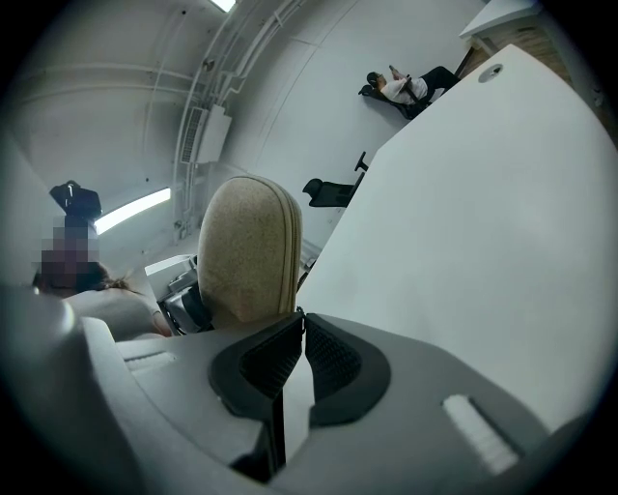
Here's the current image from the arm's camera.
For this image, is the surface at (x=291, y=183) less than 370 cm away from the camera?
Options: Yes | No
Yes
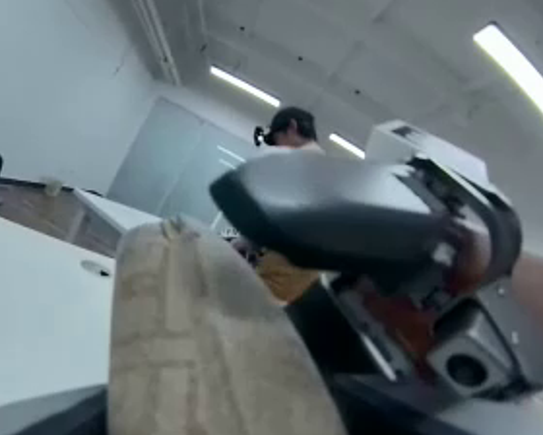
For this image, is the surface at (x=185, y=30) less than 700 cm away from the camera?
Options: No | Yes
Yes
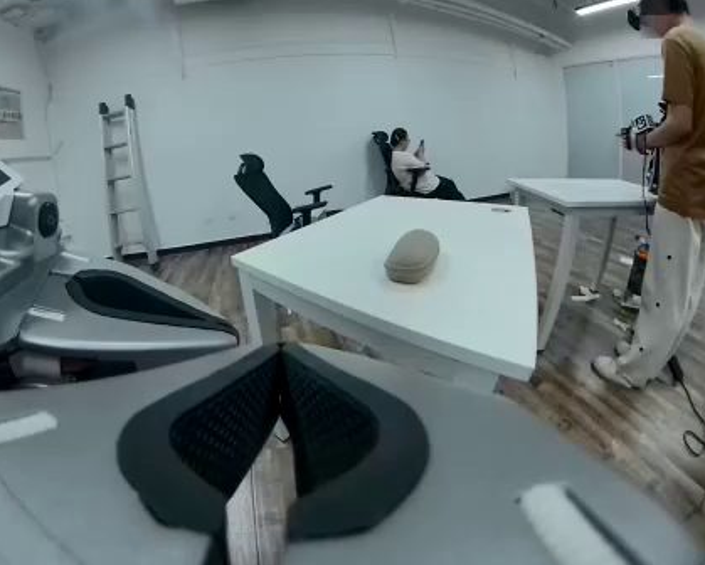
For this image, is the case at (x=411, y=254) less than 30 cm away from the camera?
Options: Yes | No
No
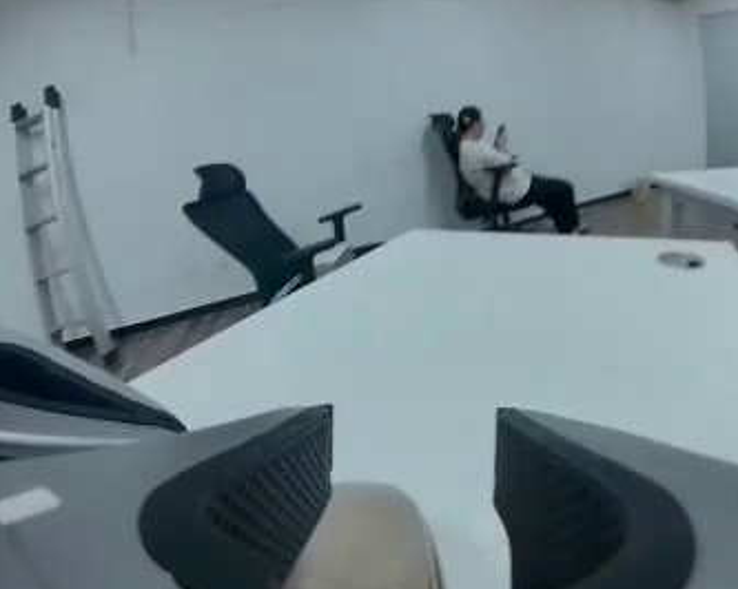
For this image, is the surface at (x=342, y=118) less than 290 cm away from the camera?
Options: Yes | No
Yes
